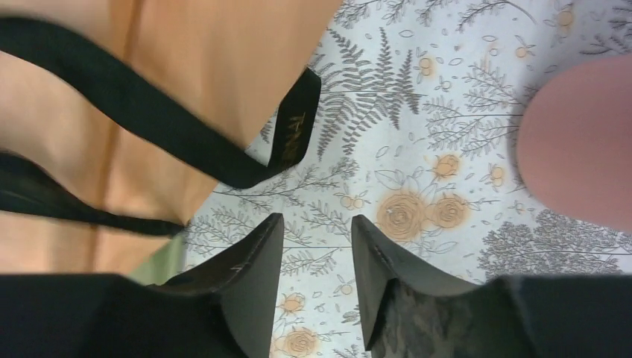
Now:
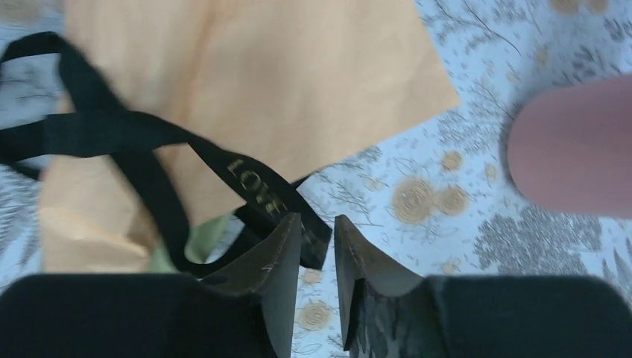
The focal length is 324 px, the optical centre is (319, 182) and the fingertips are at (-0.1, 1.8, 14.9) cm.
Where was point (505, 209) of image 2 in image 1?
[517, 216]
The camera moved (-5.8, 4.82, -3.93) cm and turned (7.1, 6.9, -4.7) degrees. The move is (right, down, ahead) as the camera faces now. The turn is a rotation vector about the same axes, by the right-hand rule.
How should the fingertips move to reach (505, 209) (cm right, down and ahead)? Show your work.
In image 1: (517, 216)
Lens distortion: small
With the camera's turn undone = (517, 216) rotated by (-7.1, -6.9, 4.7) degrees = (466, 268)
Parallax in y = 268 - 209 = 59 px
Pixels from centre = 268 - 182 = 86 px
Depth = (focal length * move down - pixels from centre * move ahead) / parallax = (324 * 4.82 - 86 * (-3.93)) / 59 = (1561.68 - (-337.98)) / 59 = 1899.66 / 59 = 32.2 cm
Right of the camera ~ 18.8 cm
Down from the camera ~ 2.7 cm
From the fingertips = (right, down, depth) - fingertips = (18.8, 2.7, 32.2) - (-0.1, 1.8, 14.9) = (18.9, 0.9, 17.3) cm
Is that point where the fingertips would close? no
